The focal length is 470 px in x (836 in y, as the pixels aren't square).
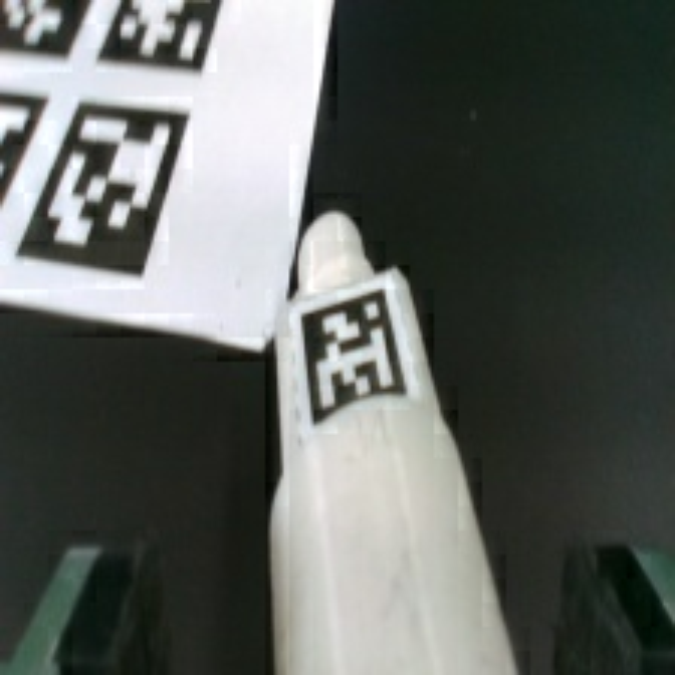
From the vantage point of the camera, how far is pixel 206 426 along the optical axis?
136 mm

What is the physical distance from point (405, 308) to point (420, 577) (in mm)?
39

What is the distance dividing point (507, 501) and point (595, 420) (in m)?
0.030

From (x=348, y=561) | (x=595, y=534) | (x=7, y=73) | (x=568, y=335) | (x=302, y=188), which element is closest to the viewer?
(x=348, y=561)

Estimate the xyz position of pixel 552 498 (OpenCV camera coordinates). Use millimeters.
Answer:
(55, 24, 124)

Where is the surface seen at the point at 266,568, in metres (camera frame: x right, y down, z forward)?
(-0.019, 0.034, 0.121)

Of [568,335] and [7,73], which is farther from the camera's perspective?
[7,73]

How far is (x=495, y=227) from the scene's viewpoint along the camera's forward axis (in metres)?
0.158

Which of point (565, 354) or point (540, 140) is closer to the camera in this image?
point (565, 354)

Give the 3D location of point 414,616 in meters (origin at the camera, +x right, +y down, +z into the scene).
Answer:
(0.010, 0.023, 0.069)

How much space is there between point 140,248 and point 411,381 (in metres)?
0.108

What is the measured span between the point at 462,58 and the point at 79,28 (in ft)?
0.536

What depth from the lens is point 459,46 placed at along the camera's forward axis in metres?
0.192

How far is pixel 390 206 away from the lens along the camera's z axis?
0.536 feet

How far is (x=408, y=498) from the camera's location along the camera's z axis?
0.078 metres

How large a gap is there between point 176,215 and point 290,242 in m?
0.042

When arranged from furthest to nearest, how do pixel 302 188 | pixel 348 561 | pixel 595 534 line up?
pixel 302 188, pixel 595 534, pixel 348 561

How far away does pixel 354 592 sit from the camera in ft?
0.236

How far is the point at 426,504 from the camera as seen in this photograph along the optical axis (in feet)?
0.258

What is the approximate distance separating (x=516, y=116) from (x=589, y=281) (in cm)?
4.7

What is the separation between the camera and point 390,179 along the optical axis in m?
0.168

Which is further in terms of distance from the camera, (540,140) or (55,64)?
(55,64)

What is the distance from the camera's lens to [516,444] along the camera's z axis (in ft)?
0.428
